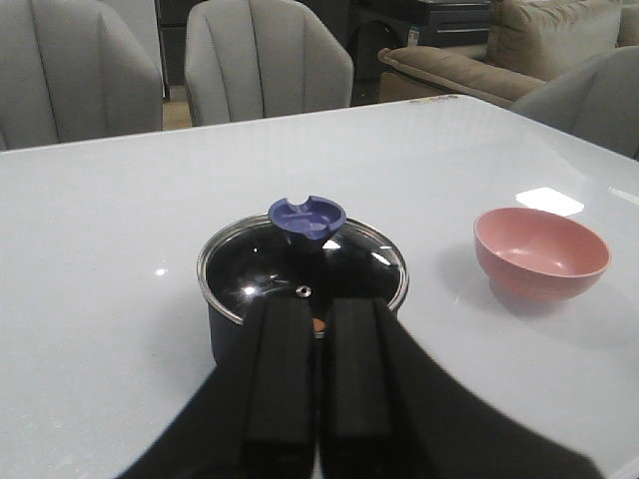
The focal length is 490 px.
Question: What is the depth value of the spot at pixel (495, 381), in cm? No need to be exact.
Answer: about 42 cm

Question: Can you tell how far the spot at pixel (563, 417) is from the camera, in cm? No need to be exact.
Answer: about 39 cm

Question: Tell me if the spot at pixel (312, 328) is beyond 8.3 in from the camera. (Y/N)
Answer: N

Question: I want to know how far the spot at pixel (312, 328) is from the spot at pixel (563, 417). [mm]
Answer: about 375 mm

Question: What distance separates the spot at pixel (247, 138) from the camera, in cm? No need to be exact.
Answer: about 87 cm

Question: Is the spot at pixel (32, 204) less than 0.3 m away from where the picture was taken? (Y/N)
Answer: N

